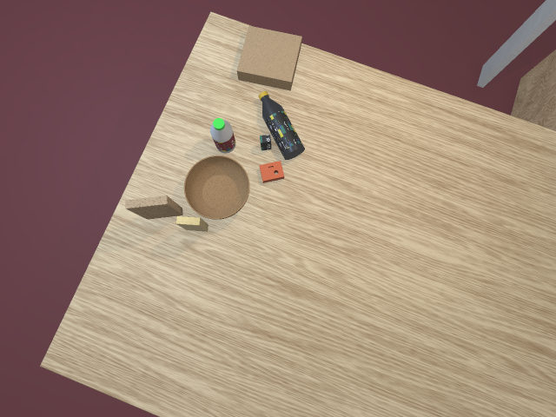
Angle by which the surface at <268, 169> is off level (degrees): 3
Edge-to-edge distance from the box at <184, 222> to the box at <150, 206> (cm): 2.7
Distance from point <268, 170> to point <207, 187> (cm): 18.8
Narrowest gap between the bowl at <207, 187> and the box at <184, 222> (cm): 1.1
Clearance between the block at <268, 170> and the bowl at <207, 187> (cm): 4.4
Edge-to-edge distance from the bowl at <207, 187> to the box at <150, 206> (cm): 2.7
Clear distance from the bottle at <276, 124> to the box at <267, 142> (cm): 0.9
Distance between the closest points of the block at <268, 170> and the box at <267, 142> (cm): 4.8
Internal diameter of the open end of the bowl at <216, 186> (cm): 17.6
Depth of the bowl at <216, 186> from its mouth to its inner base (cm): 5.9
